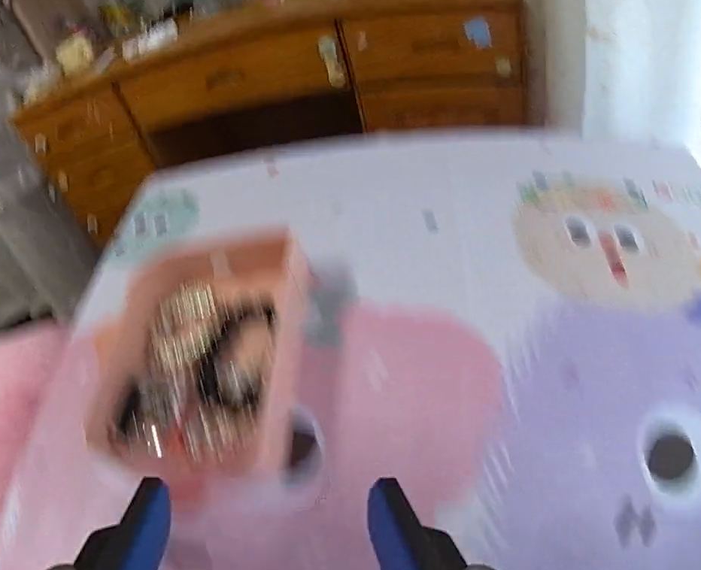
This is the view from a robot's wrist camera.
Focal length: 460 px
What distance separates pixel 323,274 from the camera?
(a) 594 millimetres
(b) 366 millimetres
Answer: b
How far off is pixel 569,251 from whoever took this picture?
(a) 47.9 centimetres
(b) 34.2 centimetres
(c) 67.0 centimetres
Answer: b
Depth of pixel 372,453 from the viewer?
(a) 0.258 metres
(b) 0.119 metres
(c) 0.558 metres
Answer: a
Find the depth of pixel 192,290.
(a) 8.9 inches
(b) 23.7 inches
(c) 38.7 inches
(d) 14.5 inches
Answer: d
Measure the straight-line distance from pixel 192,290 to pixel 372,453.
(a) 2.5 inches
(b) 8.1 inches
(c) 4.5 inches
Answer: b
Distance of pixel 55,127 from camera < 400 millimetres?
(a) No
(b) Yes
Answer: a
